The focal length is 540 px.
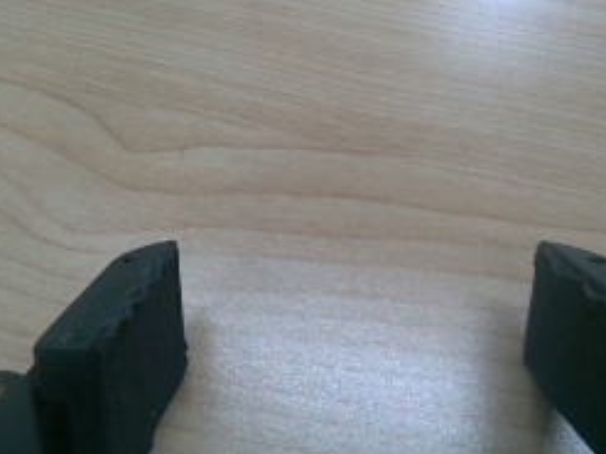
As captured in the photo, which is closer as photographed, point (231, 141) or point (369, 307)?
point (369, 307)

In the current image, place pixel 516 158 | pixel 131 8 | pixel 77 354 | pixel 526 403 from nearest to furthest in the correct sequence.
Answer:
pixel 77 354, pixel 526 403, pixel 516 158, pixel 131 8

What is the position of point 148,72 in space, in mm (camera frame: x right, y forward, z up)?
(-42, 149, 42)

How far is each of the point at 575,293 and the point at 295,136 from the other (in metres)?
0.080

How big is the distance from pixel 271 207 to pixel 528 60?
0.085 m

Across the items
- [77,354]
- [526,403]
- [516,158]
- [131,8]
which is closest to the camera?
[77,354]

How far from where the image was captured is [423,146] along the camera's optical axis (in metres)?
0.136

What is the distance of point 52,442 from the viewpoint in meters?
0.065

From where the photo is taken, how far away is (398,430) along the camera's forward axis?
10.3 centimetres

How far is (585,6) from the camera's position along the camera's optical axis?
0.527 ft

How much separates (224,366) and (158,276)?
0.035m

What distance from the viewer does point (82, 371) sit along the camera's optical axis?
63 millimetres

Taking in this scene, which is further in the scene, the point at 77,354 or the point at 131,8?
the point at 131,8

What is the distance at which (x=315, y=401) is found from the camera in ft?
0.349

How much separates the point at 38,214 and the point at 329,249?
0.070 meters

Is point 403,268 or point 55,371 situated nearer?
point 55,371

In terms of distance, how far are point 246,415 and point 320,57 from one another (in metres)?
0.098

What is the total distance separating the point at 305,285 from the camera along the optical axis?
11.9cm

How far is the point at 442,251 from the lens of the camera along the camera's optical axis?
0.122 m

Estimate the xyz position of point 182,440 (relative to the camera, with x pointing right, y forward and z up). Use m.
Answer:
(-0.023, 0.103, -0.042)

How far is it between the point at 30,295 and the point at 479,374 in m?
0.098

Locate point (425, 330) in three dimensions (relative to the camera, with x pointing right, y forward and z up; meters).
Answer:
(0.026, 0.113, -0.022)

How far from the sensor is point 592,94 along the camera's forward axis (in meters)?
0.144
